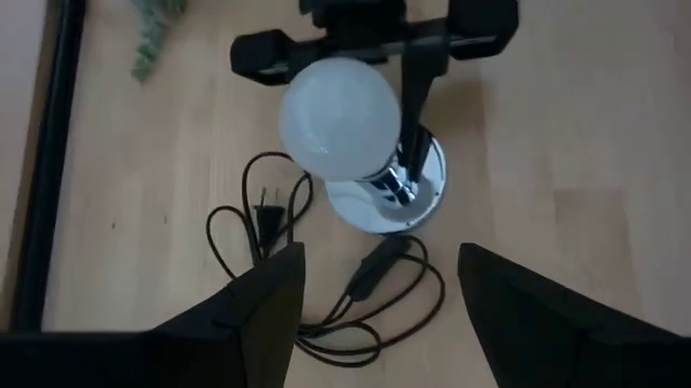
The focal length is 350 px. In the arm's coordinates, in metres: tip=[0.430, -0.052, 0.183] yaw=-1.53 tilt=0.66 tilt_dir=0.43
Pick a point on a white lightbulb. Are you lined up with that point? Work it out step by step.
White lightbulb: pixel (339, 107)
Going straight down, the gripper lands at: (428, 276)
Gap right in the image ≈ -0.023 m
Gap up in the image ≈ 0.069 m
Image right, in the arm's axes = (cos(yaw), sin(yaw)) = (cos(-1.53), sin(-1.53)) = (0.041, -0.999)
Image up, in the arm's axes = (-sin(yaw), cos(yaw)) = (0.999, 0.041)
Move = gap right × image right + gap up × image up = -0.023 × (0.041, -0.999) + 0.069 × (0.999, 0.041) = (0.068, 0.026) m
Target = tip + move = (0.430, -0.052) + (0.068, 0.026) = (0.498, -0.026) m
Distance to move = √(0.068² + 0.026²) = 0.073 m
Lined up (within 0.02 m)? 0.073 ≥ 0.02, so no
